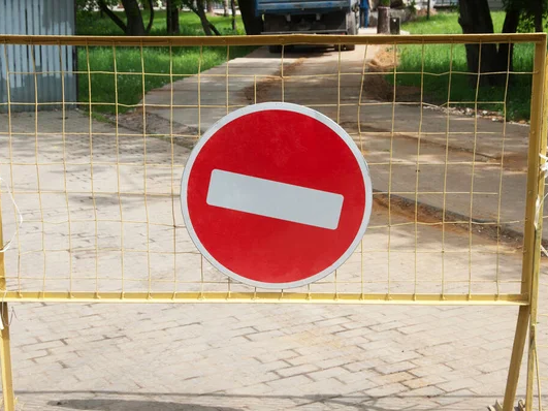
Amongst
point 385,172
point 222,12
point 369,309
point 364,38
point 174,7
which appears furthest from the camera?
point 222,12

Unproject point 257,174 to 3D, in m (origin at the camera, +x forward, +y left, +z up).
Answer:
(4.34, 0.08, 0.15)

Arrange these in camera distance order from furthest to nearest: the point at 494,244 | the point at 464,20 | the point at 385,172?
the point at 464,20, the point at 385,172, the point at 494,244

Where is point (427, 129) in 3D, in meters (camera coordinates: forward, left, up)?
(14.63, -2.49, 1.23)

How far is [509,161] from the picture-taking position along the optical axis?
39.0 ft

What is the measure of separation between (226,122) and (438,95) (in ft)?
50.0

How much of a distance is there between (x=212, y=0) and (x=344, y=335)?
1643 inches

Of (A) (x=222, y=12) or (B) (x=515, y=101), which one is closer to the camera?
(B) (x=515, y=101)

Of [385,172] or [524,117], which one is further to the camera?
[524,117]

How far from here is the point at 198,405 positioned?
4.88 meters

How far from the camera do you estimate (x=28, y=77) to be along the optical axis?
16414mm

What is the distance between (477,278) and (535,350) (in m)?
2.82

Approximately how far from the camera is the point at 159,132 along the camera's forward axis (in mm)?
14424

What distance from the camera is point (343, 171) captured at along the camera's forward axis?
14.2ft

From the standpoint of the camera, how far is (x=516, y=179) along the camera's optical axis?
10.8 m

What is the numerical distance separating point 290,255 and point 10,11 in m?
13.2

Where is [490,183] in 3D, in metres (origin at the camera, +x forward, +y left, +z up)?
(10.59, -2.55, 0.26)

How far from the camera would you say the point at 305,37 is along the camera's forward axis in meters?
4.30

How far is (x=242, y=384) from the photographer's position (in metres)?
5.16

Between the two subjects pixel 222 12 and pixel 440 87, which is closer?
pixel 440 87

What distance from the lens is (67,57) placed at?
16.6 m

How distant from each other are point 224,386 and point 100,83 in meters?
16.0

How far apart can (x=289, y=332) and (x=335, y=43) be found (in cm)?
234
